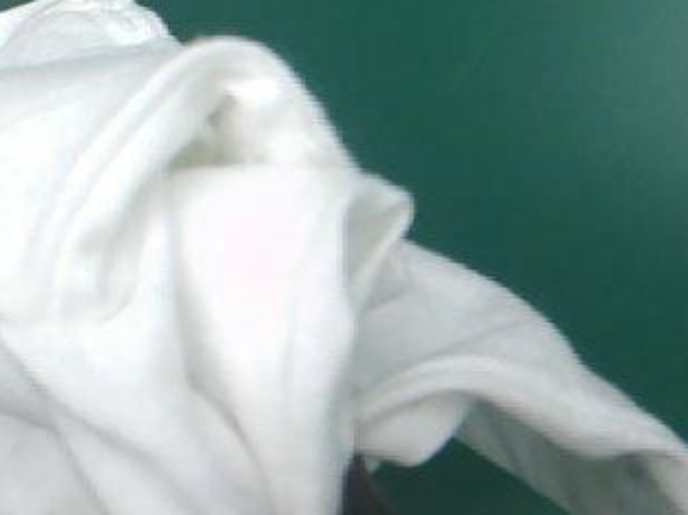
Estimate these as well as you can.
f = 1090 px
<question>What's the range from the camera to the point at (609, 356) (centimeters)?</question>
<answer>23.1</answer>
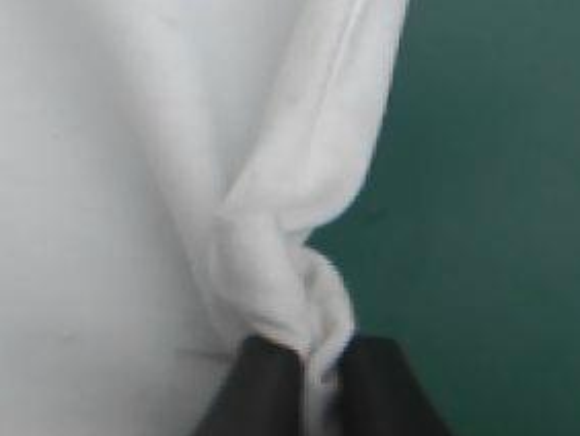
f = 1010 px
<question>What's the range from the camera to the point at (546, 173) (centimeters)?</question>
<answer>23.6</answer>
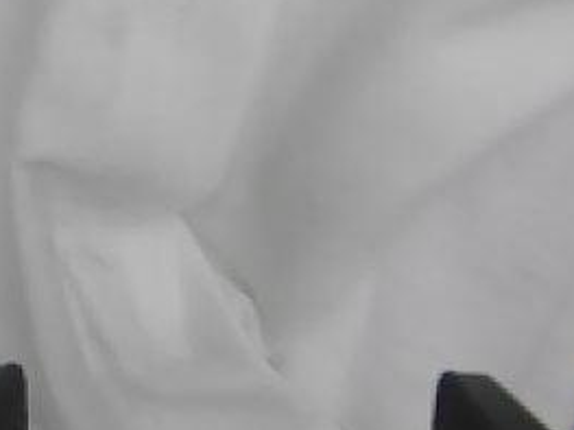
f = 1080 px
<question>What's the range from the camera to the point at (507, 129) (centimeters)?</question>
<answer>17.5</answer>
